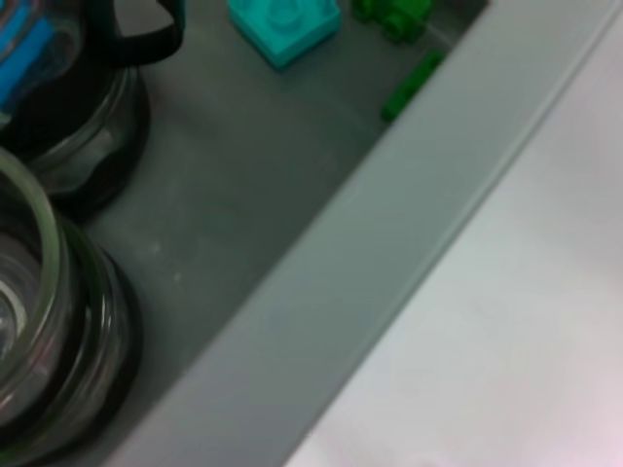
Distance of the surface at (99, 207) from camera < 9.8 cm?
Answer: No.
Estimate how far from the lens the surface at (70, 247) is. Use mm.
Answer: 148 mm.
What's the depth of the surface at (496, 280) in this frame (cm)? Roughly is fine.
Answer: 21 cm.
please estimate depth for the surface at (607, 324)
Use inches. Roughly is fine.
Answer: 8 in.
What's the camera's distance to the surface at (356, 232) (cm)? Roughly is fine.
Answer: 5 cm.
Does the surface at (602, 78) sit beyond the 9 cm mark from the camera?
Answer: Yes.
